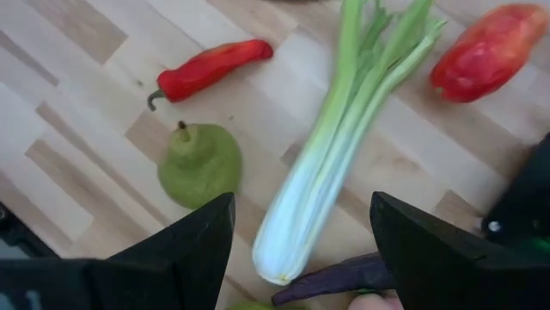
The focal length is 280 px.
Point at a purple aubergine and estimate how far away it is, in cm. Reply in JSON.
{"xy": [362, 272], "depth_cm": 26.1}
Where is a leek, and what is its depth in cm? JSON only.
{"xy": [375, 65], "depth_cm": 26.7}
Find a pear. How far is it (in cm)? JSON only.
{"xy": [201, 166], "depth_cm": 22.9}
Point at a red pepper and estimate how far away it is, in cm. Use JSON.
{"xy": [184, 81], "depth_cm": 28.1}
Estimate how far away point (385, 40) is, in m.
0.304
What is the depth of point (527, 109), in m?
0.293
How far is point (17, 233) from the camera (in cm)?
30.0
